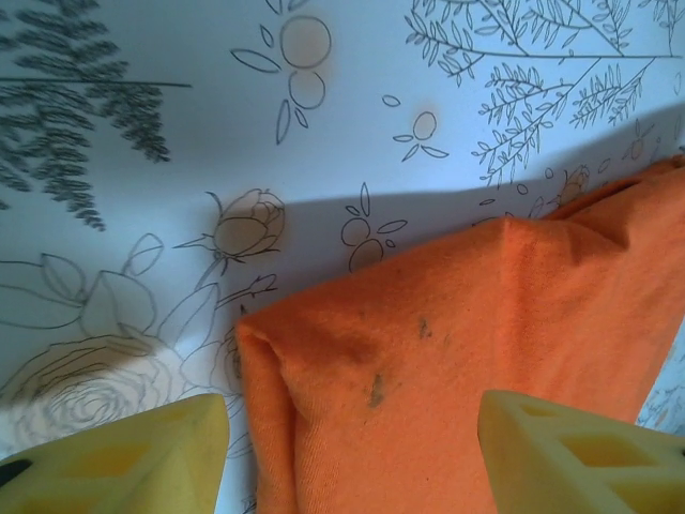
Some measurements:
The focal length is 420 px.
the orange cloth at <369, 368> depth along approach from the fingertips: 0.010 m
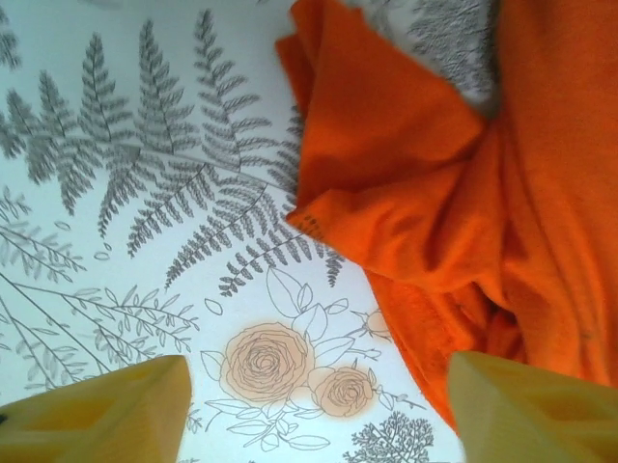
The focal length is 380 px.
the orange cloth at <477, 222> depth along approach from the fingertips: 0.059 m
